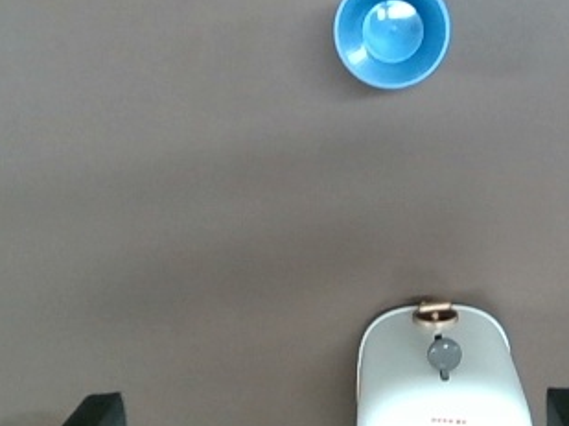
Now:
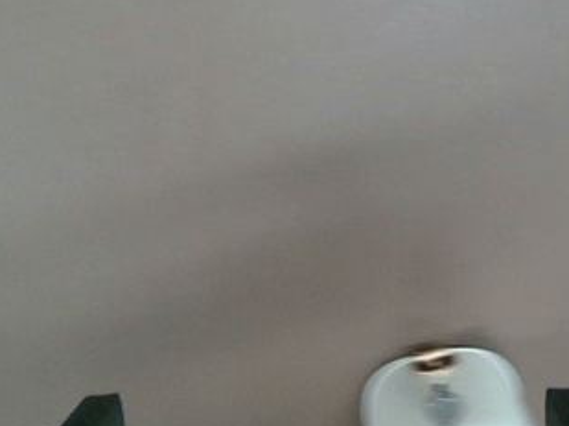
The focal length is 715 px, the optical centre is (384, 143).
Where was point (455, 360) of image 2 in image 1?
[455, 315]
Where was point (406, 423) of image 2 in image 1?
[400, 367]
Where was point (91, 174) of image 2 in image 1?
[121, 80]
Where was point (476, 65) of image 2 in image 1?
[519, 27]
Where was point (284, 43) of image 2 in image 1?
out of view
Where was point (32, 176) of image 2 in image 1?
[62, 74]
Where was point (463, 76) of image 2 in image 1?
[504, 36]
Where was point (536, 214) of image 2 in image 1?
[556, 185]
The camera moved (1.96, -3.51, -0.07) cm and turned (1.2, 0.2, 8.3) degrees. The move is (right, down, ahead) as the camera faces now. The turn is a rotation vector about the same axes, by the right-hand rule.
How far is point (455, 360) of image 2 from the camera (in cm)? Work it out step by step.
Match in image 1: (455, 315)
Lens distortion: small
Without the rotation = (455, 315) rotated by (-1.2, -0.2, -8.3) degrees = (478, 319)
Shift in y = 319 - 360 = -41 px
Pixels from centre = 319 - 143 = 176 px
Depth = (focal length * move down - pixels from centre * move ahead) / shift = (715 * (-3.51) - 176 * (-0.07)) / (-41) = (-2509.65 - (-12.32)) / (-41) = -2497.33 / (-41) = 60.9 cm
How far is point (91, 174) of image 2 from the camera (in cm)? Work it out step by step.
Match in image 1: (121, 80)
Lens distortion: small
Without the rotation = (121, 80) rotated by (-1.2, -0.2, -8.3) degrees = (113, 134)
Shift in y = 134 - 174 = -40 px
Pixels from centre = 134 - 143 = -9 px
Depth = (focal length * move down - pixels from centre * move ahead) / shift = (715 * (-3.51) - (-9) * (-0.07)) / (-40) = (-2509.65 - 0.63) / (-40) = -2510.28 / (-40) = 62.8 cm
